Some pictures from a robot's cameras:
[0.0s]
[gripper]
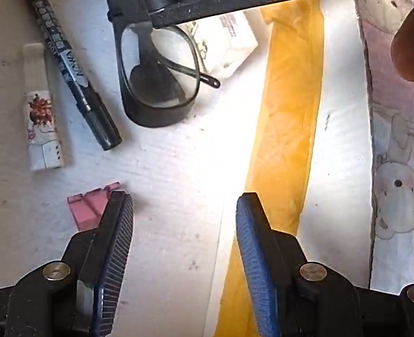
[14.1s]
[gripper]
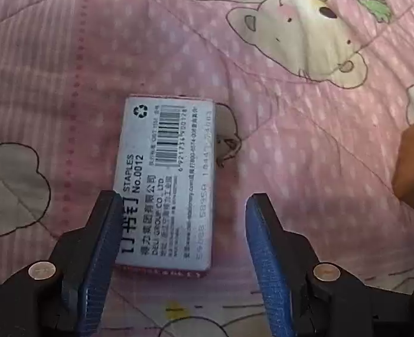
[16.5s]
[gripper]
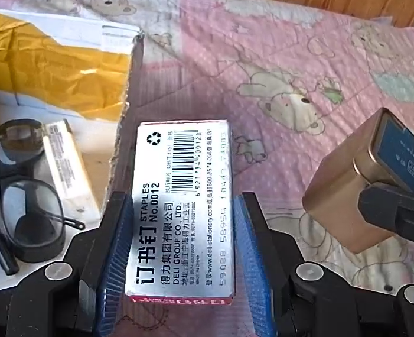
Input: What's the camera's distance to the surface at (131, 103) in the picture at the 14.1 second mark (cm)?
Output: 13.8
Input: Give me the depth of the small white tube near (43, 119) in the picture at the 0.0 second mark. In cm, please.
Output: 19.0
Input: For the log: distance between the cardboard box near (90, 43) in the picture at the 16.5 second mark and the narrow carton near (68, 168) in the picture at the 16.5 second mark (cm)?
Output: 10.4
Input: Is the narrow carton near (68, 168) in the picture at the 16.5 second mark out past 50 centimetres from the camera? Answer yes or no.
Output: no
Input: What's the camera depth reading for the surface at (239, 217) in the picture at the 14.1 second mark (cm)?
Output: 14.7
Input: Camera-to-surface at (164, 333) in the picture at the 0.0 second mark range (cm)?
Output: 20.0
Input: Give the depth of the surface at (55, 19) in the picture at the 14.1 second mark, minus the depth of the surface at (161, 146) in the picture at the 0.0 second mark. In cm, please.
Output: -6.8
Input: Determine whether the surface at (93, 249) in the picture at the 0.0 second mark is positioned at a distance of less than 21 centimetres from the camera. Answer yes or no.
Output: yes
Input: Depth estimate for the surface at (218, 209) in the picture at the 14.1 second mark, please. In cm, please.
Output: 14.6
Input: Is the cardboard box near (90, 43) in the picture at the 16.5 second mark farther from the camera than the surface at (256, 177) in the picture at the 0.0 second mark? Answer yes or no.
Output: yes
